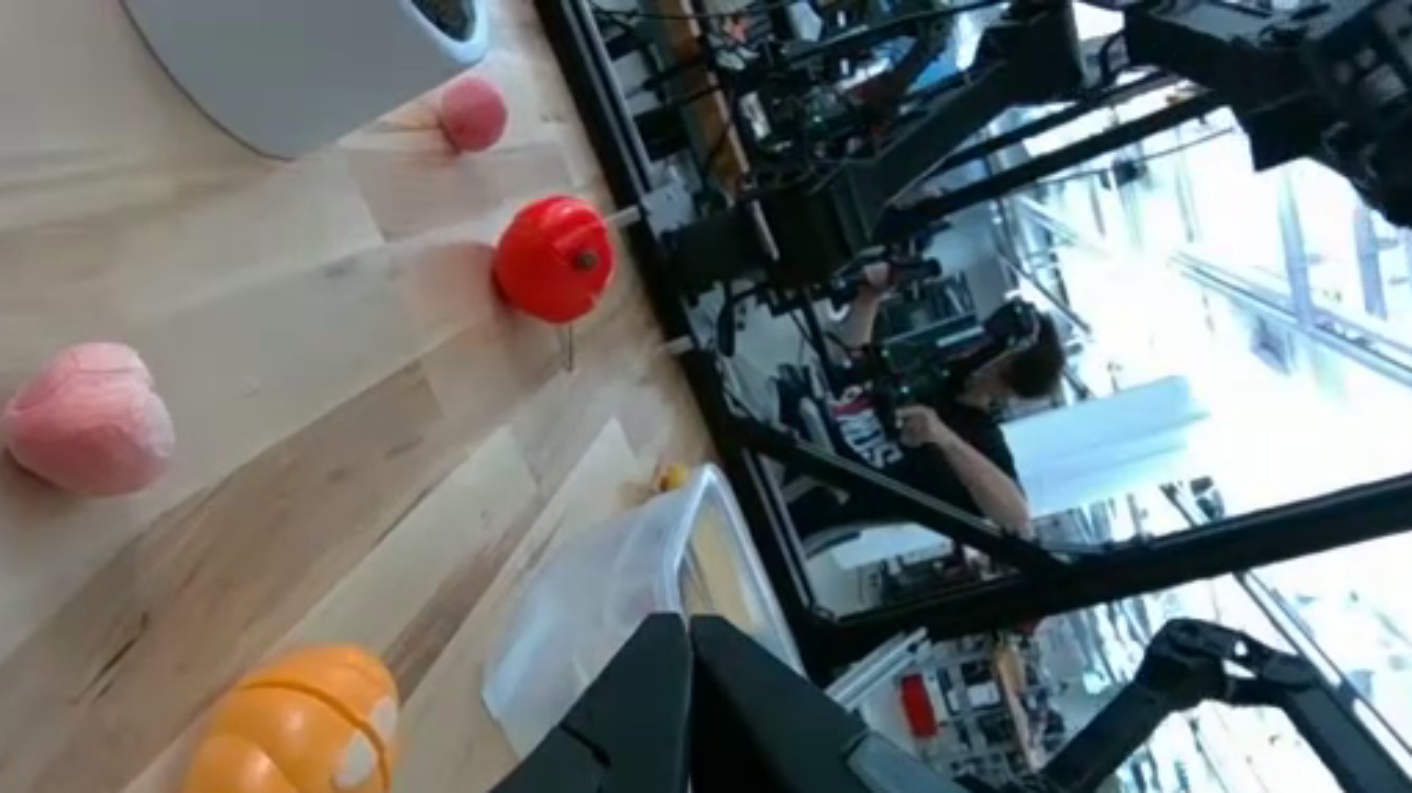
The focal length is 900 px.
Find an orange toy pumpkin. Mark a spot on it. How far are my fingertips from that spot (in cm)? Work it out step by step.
Where the fingertips would meet: at (702, 661), depth ≈ 11.0 cm
Orange toy pumpkin: at (297, 755), depth ≈ 19.7 cm
Ahead = object depth - fingertip depth = 19.7 - 11.0 = 8.7 cm
Right of the fingertips ≈ -8.1 cm
Down from the fingertips ≈ 3.6 cm
Total distance = √(ahead² + right² + down²) = √(8.7² + (-8.1)² + 3.6²) = 12.4 cm
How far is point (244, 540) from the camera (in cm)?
23.8
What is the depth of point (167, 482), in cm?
21.9
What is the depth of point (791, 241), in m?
0.687
